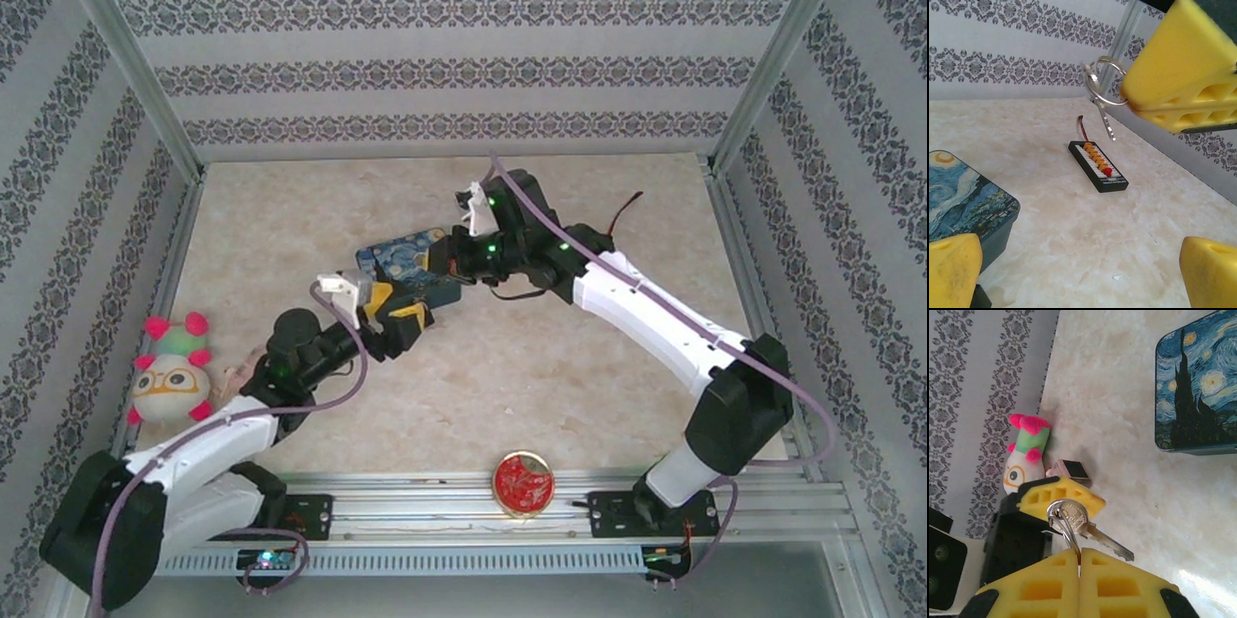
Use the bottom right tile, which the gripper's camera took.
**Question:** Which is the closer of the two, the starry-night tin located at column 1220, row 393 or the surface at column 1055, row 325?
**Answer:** the starry-night tin located at column 1220, row 393

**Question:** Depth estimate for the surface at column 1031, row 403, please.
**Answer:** about 67.9cm

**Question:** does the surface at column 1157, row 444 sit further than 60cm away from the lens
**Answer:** nope

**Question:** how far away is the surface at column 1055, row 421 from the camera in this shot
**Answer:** about 56.5cm

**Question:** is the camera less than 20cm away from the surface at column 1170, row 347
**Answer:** nope

